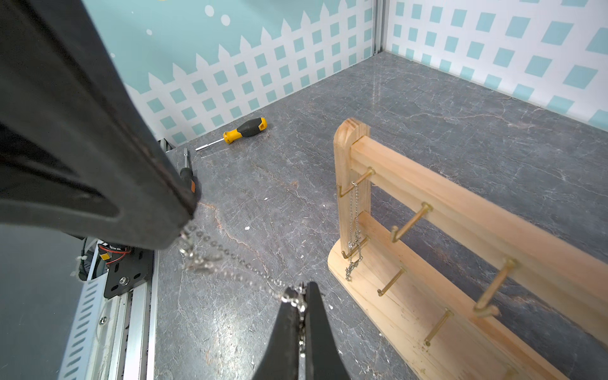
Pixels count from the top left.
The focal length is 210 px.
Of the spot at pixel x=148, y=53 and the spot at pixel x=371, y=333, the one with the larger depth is the spot at pixel x=148, y=53.
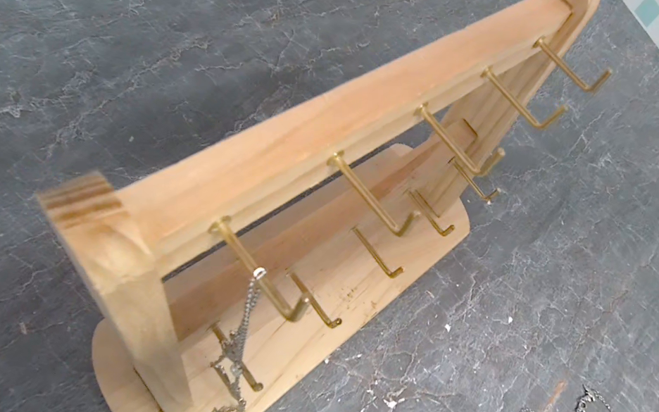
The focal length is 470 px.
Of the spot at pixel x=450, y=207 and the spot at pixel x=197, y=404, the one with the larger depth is the spot at pixel x=450, y=207.
